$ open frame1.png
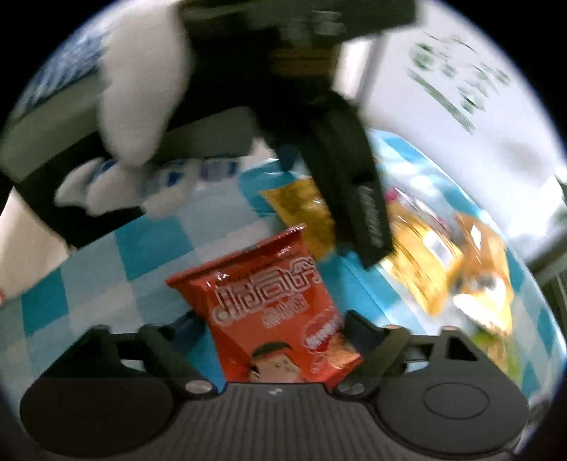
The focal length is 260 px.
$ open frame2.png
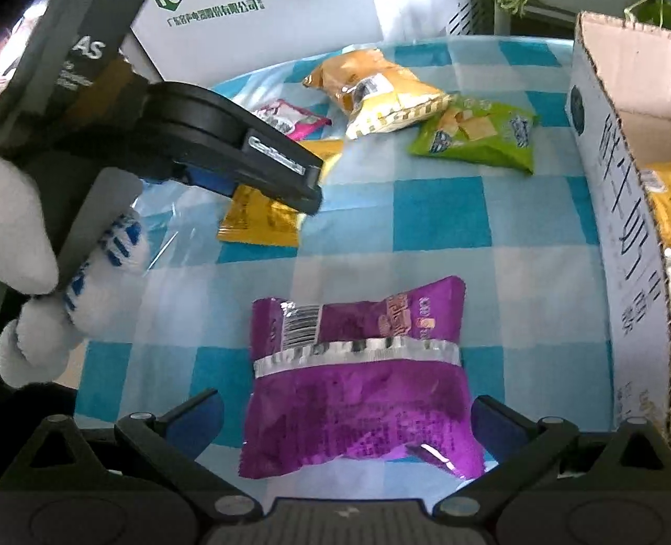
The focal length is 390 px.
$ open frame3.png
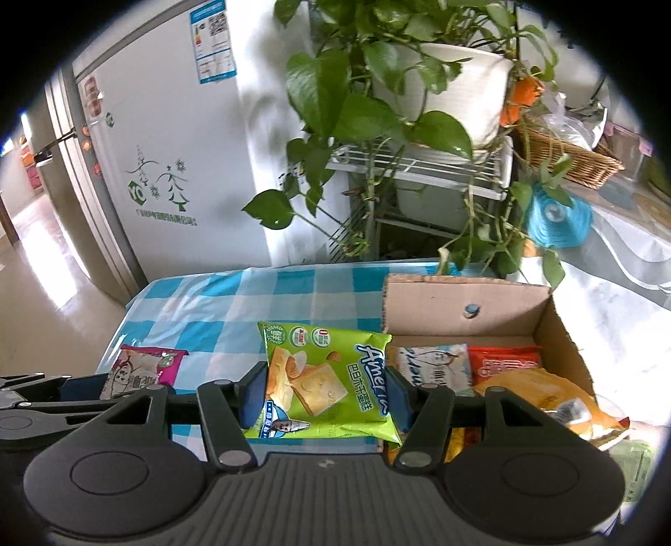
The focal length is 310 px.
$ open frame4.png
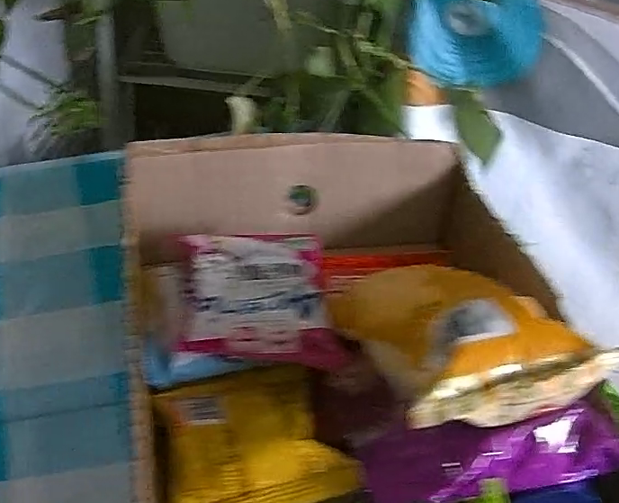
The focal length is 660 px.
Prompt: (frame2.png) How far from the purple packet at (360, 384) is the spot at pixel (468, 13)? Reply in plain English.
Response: Roughly 62.0 centimetres in a straight line.

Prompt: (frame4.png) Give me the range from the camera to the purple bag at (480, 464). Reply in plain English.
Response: It's about 21.7 centimetres away.

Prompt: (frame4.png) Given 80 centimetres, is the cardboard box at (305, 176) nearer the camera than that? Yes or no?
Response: Yes

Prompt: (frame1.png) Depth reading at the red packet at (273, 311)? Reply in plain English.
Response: Roughly 12.3 centimetres.

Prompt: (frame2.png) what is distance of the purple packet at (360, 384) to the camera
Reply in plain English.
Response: Depth: 11.9 centimetres.

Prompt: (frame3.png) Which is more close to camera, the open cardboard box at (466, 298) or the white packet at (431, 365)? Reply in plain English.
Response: I'd say the white packet.

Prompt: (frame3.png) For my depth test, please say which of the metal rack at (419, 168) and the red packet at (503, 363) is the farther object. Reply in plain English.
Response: That would be the metal rack.

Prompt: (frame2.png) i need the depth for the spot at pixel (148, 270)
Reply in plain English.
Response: Around 26.2 centimetres.

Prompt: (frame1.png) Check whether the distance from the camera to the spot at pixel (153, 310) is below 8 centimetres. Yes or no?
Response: No

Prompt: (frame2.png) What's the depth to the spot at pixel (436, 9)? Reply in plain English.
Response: It's 41.5 centimetres away.

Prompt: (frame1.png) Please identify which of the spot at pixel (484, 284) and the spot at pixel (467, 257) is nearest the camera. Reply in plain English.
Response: The closer one is the spot at pixel (484, 284).

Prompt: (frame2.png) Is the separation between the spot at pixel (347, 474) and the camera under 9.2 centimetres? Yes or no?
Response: No

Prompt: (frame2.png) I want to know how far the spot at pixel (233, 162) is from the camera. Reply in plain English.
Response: The camera is 13.8 centimetres from the spot at pixel (233, 162).

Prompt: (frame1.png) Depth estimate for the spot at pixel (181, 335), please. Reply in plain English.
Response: The camera is 10.1 centimetres from the spot at pixel (181, 335).

